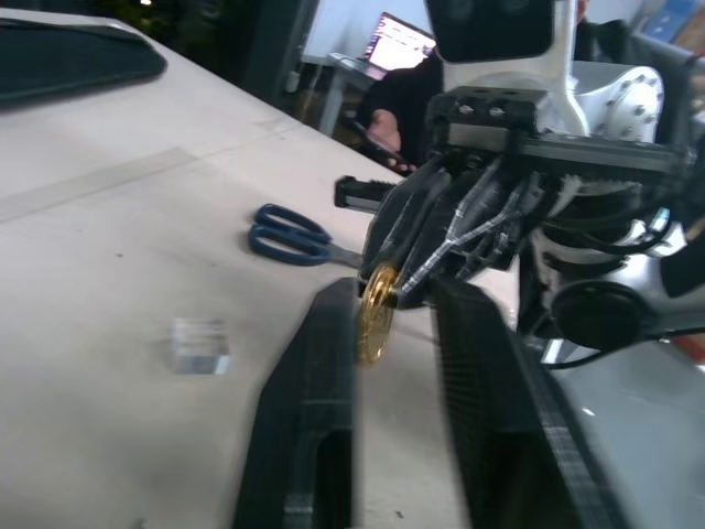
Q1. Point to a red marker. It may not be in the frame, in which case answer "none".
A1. none

